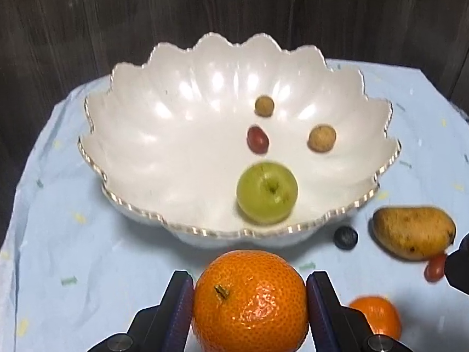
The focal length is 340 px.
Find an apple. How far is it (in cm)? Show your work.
Pixel: (267, 191)
Edge pixels: (236, 192), (297, 192)
Apparent size = 297 − 236 = 61 px
Real size ≈ 4.7 cm
Depth = focal length × real size ÷ apparent size = 340 × 4.7 ÷ 61 = 26.2 cm
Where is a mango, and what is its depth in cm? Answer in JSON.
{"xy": [406, 231], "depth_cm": 24.8}
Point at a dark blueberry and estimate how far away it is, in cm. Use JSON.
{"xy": [345, 238], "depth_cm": 26.7}
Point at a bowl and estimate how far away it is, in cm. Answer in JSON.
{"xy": [169, 154], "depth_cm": 32.4}
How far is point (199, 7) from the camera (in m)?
0.515
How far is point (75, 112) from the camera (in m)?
0.368
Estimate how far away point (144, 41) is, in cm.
49.4
